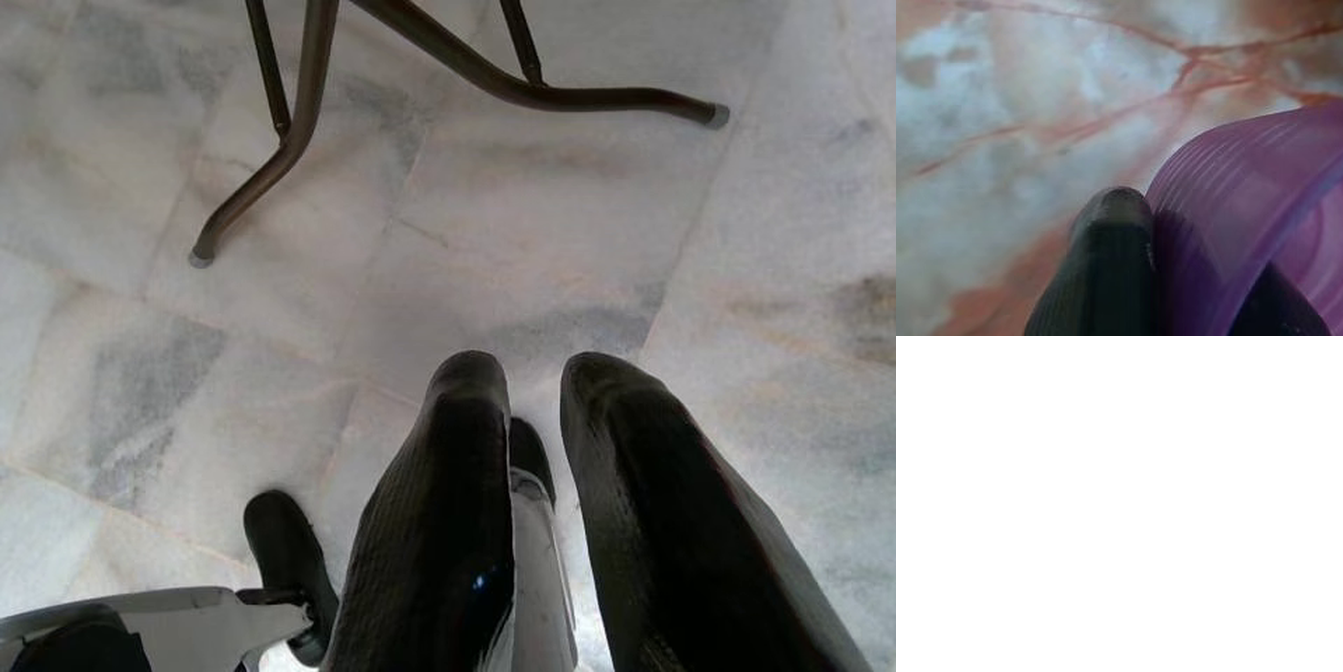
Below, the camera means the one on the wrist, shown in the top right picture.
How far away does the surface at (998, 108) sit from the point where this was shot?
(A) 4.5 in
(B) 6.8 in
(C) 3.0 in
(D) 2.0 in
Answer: B
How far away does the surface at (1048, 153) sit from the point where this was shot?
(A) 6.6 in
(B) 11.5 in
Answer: A
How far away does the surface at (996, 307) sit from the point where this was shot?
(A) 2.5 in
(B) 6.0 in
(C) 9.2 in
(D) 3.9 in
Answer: B
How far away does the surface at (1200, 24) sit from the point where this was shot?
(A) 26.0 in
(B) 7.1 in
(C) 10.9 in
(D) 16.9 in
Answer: B
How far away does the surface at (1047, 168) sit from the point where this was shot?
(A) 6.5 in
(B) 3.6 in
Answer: A
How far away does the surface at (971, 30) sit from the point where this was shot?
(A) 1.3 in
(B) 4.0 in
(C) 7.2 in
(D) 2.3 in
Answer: C
